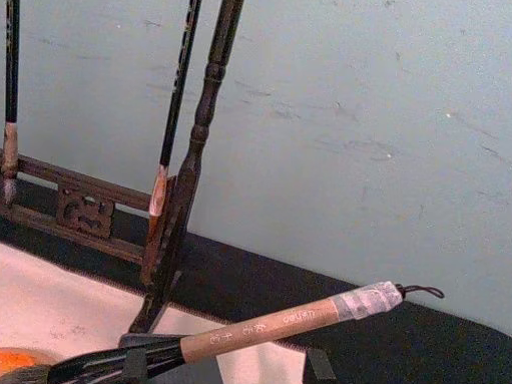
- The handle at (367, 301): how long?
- approximately 113 millimetres
